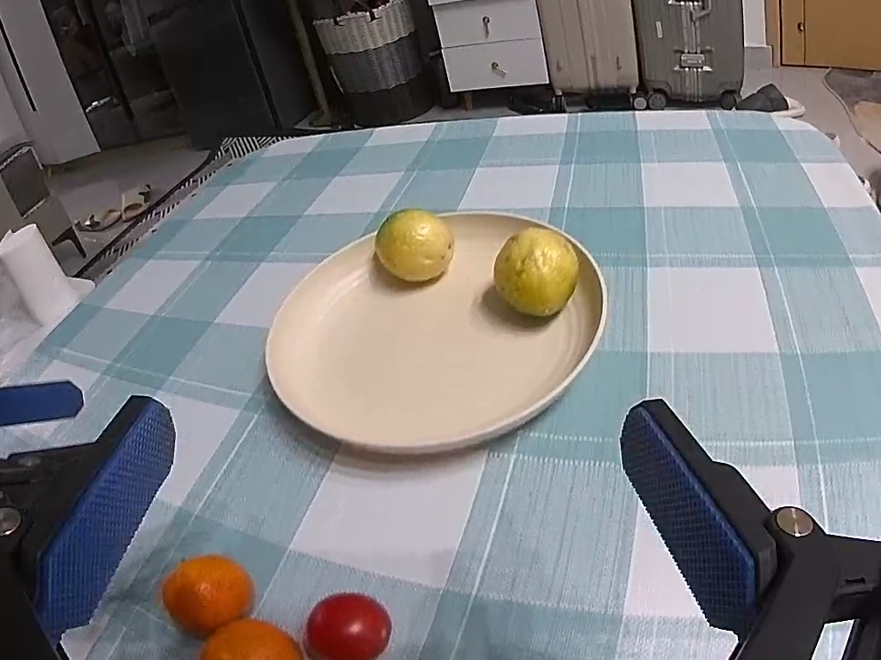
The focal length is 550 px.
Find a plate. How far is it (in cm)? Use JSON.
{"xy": [586, 341], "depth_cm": 28.0}
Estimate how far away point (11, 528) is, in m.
0.060
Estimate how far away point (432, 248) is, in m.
0.355
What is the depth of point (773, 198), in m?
0.357
